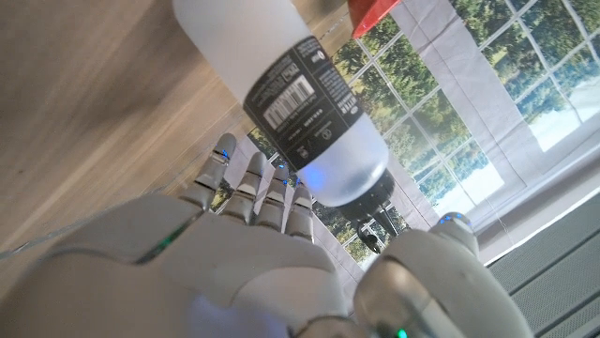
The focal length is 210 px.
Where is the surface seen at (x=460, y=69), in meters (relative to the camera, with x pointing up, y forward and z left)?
(0.312, 0.659, -0.494)

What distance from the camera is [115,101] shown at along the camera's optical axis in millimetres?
146

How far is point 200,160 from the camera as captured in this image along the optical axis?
0.487 meters

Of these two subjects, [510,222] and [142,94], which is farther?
[510,222]

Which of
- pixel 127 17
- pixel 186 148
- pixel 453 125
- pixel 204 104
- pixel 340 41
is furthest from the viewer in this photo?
pixel 453 125

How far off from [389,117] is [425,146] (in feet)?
0.506

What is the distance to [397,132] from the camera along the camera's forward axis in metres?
0.699

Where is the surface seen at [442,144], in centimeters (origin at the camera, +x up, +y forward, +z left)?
(10.0, 70.5, -46.5)

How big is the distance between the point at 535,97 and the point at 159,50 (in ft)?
3.301

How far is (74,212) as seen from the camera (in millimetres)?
237

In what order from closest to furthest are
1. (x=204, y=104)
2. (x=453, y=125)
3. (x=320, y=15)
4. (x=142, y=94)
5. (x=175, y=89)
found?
1. (x=142, y=94)
2. (x=175, y=89)
3. (x=204, y=104)
4. (x=320, y=15)
5. (x=453, y=125)

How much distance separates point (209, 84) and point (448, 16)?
765mm

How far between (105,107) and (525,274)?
6.182 feet

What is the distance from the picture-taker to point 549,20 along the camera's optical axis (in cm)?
63.4

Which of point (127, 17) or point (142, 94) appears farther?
point (142, 94)

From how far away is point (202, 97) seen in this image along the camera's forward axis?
240 millimetres

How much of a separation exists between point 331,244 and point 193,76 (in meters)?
0.705

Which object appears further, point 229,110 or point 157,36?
point 229,110

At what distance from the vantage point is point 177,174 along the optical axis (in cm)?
44.3

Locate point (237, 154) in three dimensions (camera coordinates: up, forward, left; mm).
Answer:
(69, 710, 223)

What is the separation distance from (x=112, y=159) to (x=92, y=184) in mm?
40

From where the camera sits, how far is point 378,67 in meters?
0.661

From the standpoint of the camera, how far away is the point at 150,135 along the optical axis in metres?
0.221
